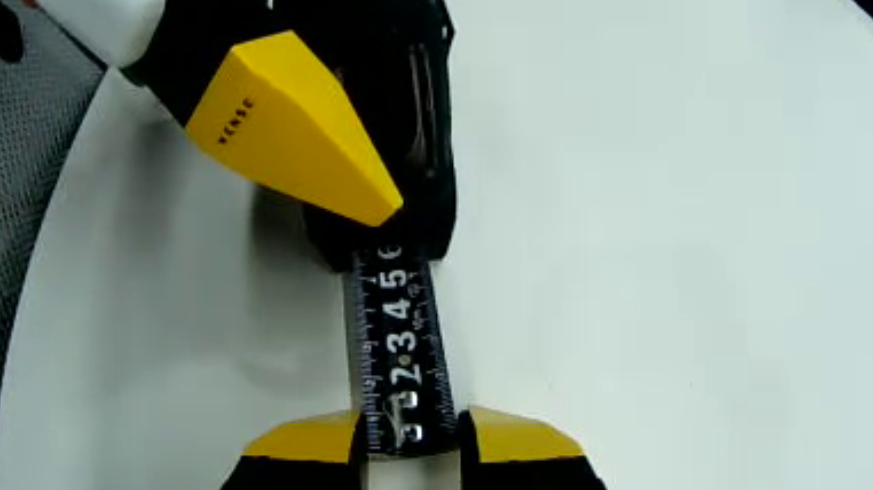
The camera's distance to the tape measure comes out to 12.7 cm.
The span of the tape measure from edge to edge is 2.3 cm.
